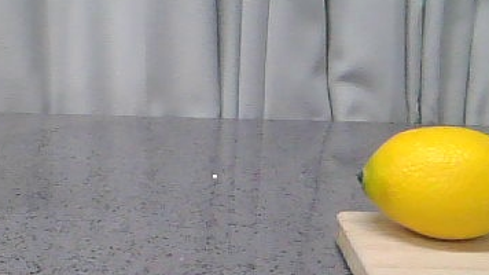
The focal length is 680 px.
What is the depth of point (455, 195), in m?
0.365
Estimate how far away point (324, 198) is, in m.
0.510
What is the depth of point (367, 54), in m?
0.726
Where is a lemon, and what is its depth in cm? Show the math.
Position in the image: (452, 183)
Opposite edges: (445, 127), (445, 238)
Size in pixels = 238 − 127 = 111 px
Actual size ≈ 6.3 cm
Distance from the camera = focal length × actual size ÷ size in pixels = 680 × 6.3 ÷ 111 = 38.6 cm
